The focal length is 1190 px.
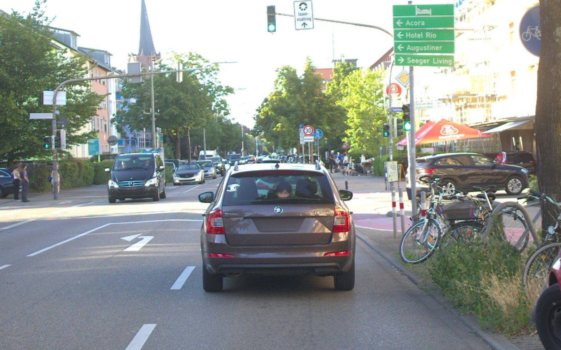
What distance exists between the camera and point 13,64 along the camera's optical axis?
60.9 metres

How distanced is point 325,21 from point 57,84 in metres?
27.0

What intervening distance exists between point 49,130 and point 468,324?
5161cm

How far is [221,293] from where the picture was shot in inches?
506

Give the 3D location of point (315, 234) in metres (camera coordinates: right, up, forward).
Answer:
(0.37, -0.62, 12.36)

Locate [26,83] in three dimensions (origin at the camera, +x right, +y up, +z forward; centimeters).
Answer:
(-1285, 459, 6040)

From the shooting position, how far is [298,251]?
12.2 m

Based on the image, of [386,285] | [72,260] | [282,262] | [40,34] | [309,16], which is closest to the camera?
[282,262]

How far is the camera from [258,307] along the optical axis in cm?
1217

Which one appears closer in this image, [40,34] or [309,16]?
[309,16]

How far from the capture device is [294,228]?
40.4ft

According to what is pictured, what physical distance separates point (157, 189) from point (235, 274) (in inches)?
1276

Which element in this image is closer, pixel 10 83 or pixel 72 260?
pixel 72 260

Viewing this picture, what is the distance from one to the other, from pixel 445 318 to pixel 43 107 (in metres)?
52.6

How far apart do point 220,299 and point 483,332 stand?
11.9 ft

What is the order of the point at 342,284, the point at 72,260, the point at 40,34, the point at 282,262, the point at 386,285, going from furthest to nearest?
the point at 40,34, the point at 72,260, the point at 386,285, the point at 342,284, the point at 282,262

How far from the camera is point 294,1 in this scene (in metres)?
36.4

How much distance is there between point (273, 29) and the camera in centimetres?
3653

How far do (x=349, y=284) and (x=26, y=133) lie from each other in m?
49.1

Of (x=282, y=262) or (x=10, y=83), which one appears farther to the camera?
(x=10, y=83)

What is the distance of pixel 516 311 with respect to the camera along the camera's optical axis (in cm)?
1027

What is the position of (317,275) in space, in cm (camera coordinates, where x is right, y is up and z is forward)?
(39, -105, 1252)

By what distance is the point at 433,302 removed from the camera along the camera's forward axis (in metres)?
12.6
